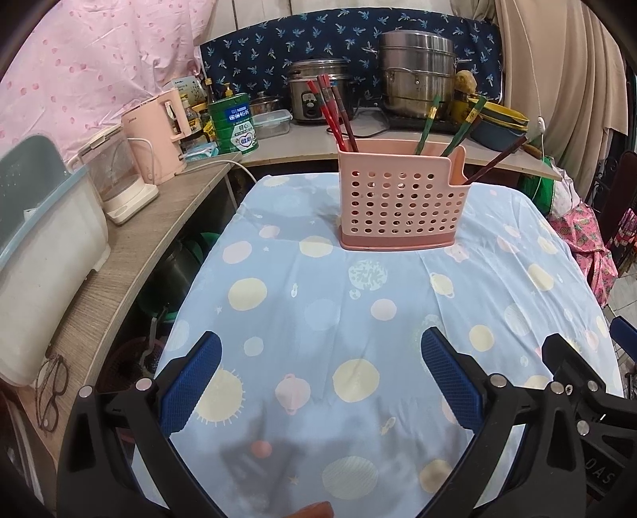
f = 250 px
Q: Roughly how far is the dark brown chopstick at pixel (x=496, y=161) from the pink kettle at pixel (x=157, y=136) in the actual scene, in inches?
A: 28 in.
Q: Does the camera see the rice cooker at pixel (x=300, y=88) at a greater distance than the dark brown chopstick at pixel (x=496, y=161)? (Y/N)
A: Y.
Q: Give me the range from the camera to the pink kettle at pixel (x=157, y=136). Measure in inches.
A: 19 in.
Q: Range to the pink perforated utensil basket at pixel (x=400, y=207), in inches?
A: 12 in.
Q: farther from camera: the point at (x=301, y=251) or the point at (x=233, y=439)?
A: The point at (x=301, y=251).
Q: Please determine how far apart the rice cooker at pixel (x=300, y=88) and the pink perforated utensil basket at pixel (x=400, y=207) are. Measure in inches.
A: 27 in.
